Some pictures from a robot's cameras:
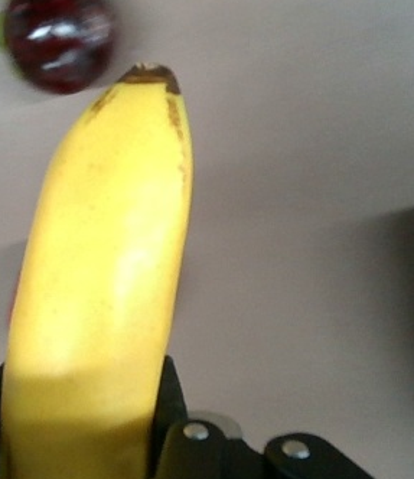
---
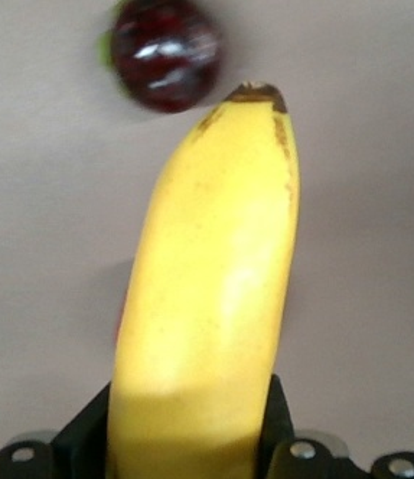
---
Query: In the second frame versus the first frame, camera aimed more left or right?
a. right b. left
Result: b. left
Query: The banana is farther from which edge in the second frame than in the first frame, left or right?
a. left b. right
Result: a. left
